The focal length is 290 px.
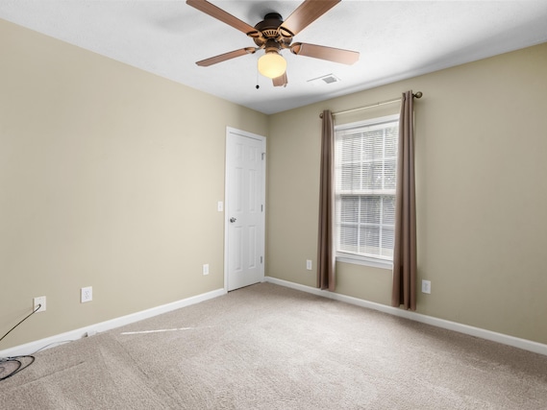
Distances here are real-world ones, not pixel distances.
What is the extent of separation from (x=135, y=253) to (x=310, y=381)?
81.4 inches

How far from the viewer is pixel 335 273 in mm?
3669

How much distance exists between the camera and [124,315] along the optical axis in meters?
2.89

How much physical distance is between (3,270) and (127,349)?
3.62 ft

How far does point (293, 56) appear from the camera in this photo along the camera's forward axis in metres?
2.69

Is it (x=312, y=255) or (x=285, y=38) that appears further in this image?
(x=312, y=255)

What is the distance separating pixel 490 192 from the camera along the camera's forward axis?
2.57 meters

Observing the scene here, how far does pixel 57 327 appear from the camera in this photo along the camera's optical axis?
2.46 meters

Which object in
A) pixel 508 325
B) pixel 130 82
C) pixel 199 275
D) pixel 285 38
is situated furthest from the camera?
pixel 199 275

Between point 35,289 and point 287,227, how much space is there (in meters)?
2.83

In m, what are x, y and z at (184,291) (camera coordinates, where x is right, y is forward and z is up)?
(-1.05, 3.41, -1.01)

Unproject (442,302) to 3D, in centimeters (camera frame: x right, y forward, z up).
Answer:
(167, 284, -97)

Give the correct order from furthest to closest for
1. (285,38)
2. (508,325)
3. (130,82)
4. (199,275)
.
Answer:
(199,275)
(130,82)
(508,325)
(285,38)

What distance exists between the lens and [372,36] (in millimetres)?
2352

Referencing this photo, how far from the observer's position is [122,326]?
2.83m

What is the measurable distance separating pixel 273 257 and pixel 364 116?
7.70 ft

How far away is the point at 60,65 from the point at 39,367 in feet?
7.83

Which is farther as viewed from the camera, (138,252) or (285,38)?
(138,252)

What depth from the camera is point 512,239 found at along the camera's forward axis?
8.07 ft

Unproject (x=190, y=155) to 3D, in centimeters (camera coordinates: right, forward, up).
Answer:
(-98, 346, 60)

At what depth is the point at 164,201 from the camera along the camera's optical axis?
3220mm

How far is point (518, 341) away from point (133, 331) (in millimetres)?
3395

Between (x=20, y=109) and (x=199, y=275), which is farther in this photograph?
(x=199, y=275)
